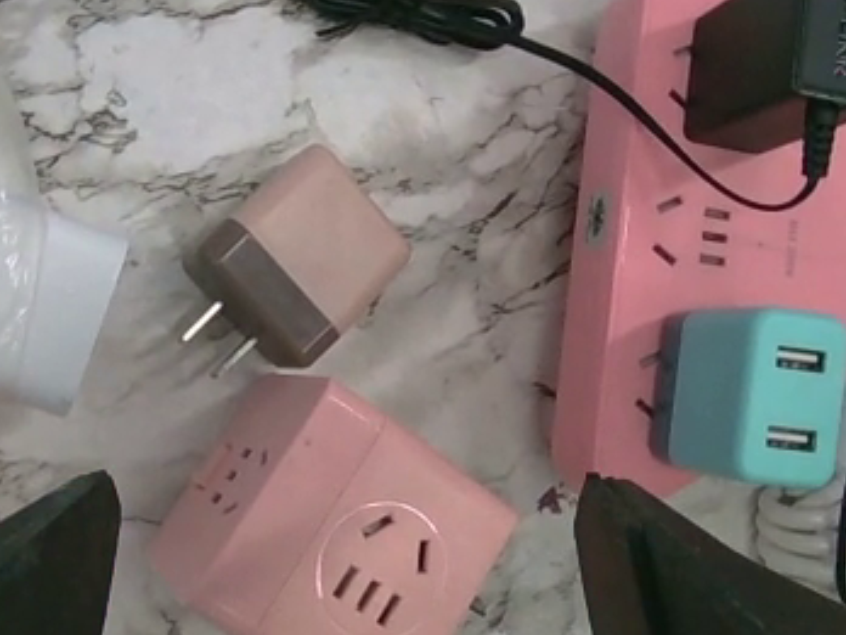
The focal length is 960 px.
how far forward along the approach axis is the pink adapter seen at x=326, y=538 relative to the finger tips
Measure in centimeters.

Approx. 2.6 centimeters.

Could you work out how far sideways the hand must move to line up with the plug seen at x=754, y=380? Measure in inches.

3.4 inches right, approximately.

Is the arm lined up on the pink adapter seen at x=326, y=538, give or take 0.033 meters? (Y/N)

N

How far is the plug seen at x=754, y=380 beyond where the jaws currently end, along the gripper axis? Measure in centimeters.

The plug seen at x=754, y=380 is 5.4 centimeters ahead.

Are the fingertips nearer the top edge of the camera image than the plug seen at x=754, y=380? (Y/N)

N.

